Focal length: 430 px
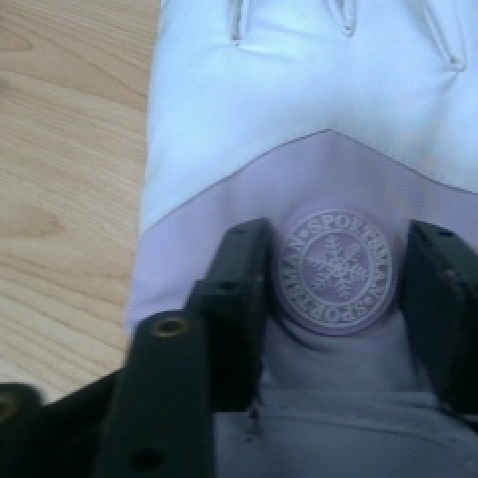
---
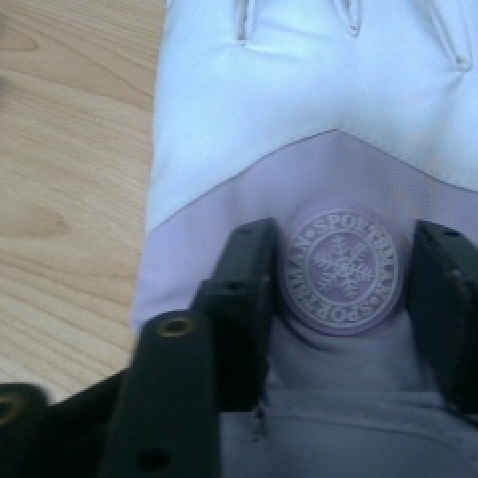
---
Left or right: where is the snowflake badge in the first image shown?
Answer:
right
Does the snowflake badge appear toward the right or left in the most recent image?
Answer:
right
